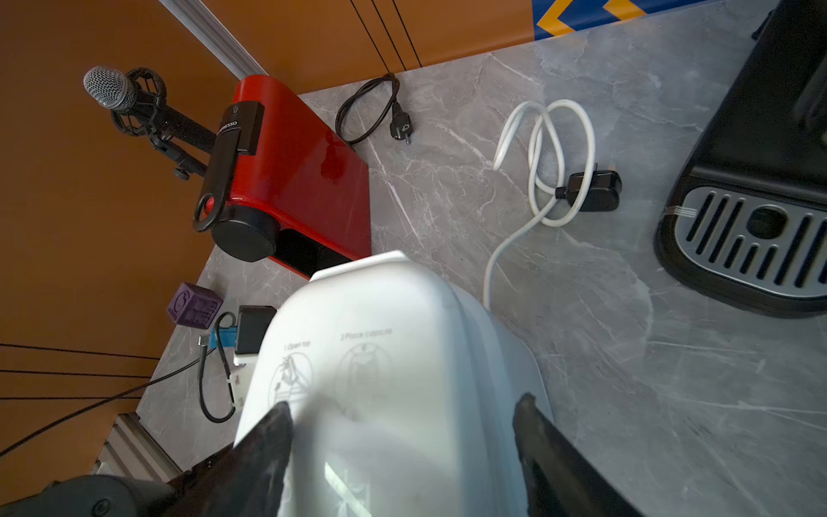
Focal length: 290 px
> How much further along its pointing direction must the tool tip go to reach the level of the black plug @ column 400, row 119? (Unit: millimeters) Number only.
442
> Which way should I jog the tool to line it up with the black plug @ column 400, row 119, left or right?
left
